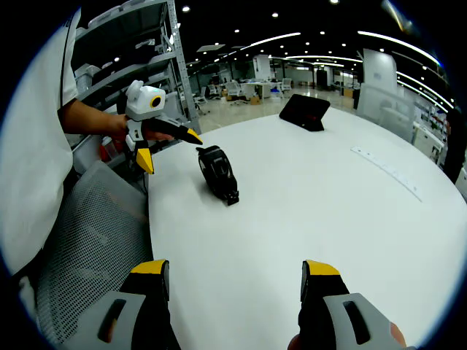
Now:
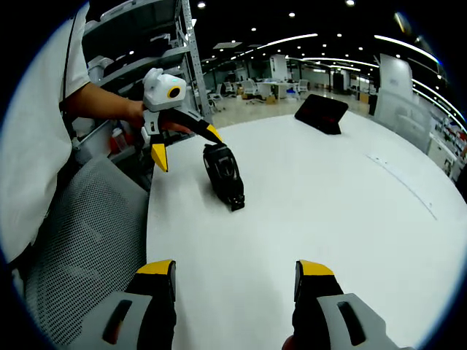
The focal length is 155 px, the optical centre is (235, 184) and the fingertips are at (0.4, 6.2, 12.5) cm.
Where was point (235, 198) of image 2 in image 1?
[230, 193]
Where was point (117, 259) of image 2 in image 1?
[125, 260]
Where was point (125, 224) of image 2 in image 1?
[129, 227]
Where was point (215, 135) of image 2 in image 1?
[198, 139]
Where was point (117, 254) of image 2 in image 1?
[124, 255]
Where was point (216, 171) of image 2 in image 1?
[212, 171]
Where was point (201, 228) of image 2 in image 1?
[199, 226]
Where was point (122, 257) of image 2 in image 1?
[130, 257]
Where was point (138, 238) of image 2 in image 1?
[142, 239]
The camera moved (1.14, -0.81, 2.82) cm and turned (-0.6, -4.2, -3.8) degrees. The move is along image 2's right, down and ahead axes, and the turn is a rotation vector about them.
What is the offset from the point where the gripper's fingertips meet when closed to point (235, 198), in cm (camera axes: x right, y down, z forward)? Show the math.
In image 1: (230, 193)
Lens distortion: small
Corrected for the turn = (230, 193) rotated by (0.6, 4.2, 3.8) degrees = (241, 191)
Disparity in y = 191 − 198 = -7 px, too small to triangulate
Depth ≈ 25.3 cm
Right of the camera = (x − centre x) × depth ÷ focal length = (235 − 235) × 25.3 ÷ 155 = 0.0 cm
Down from the camera = (y − centre y) × depth ÷ focal length = (198 − 184) × 25.3 ÷ 155 = 2.3 cm
From the fingertips = (right, down, depth) − fingertips = (0.0, 2.3, 25.3) − (0.4, 6.2, 12.5) = (-0.4, -3.9, 12.8) cm
Between the fingers? no
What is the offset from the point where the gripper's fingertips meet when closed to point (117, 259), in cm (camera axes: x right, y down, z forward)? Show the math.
In image 1: (125, 260)
Lens distortion: too large to triangulate
Depth ≈ 17.0 cm
Right of the camera ≈ -18.5 cm
Down from the camera ≈ 11.8 cm
From the fingertips = (right, down, depth) − fingertips = (-18.5, 11.8, 17.0) − (0.4, 6.2, 12.5) = (-18.9, 5.6, 4.5) cm
Between the fingers? no
